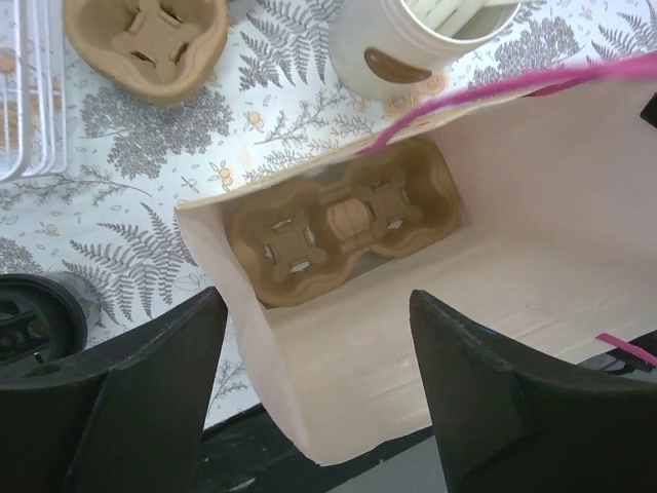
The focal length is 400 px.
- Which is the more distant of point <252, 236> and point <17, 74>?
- The farther one is point <252, 236>.
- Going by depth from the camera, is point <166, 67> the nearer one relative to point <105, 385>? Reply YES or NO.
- NO
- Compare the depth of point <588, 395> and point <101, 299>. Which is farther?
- Point <101, 299>, it's more distant.
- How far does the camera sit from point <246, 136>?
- 39.0 cm from the camera.
